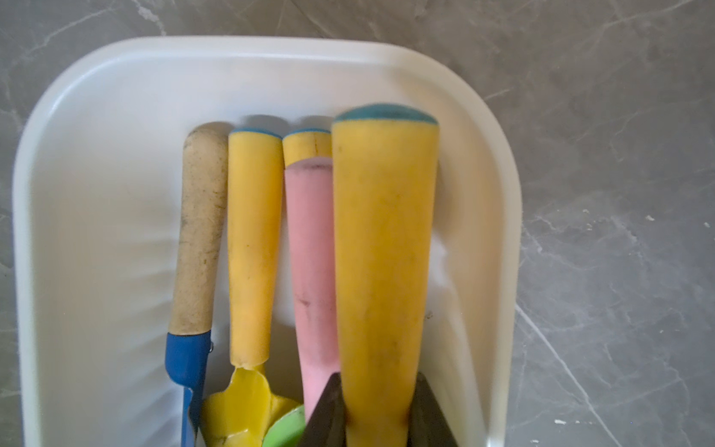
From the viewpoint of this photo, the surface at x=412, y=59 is 3.4 inches away.
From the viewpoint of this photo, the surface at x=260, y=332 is 5.3 inches away.
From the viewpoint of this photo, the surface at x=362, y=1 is 5.9 inches away.
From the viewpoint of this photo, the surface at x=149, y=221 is 5.6 inches away.
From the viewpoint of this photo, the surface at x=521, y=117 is 5.7 inches away.
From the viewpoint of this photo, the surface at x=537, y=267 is 5.9 inches away.
